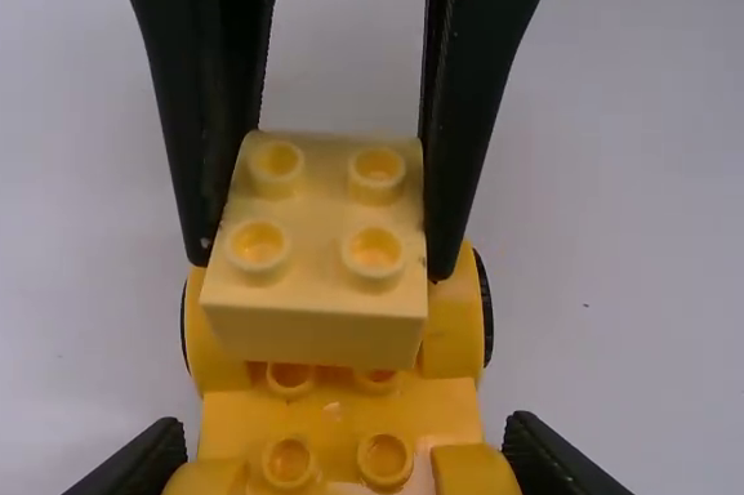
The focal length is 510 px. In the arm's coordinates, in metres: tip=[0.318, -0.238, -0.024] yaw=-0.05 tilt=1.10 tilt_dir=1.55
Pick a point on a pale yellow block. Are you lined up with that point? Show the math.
Pale yellow block: at (303, 288)
Spot straight below the gripper: (345, 444)
Offset right in the image ≈ -0.004 m
Offset up in the image ≈ 0.011 m
Image right, in the arm's axes = (cos(yaw), sin(yaw)) = (cos(-0.05), sin(-0.05)) = (0.999, -0.050)
Image up, in the arm's axes = (-sin(yaw), cos(yaw)) = (0.050, 0.999)
Move = offset right × image right + offset up × image up = -0.004 × (0.999, -0.050) + 0.011 × (0.050, 0.999) = (-0.003, 0.011) m
New position = tip + move = (0.318, -0.238) + (-0.003, 0.011) = (0.315, -0.227) m
Distance to move = √((-0.003)² + 0.011²) = 0.011 m
Lined up (within 0.02 m)? 0.011 < 0.02, so yes
